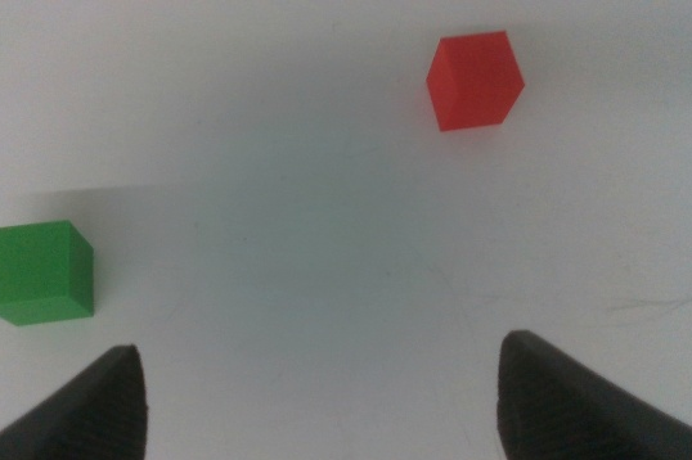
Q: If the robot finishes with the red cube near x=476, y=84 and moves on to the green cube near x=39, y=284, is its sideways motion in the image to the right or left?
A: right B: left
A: B
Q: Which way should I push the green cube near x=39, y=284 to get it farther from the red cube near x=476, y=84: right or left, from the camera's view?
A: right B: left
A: B
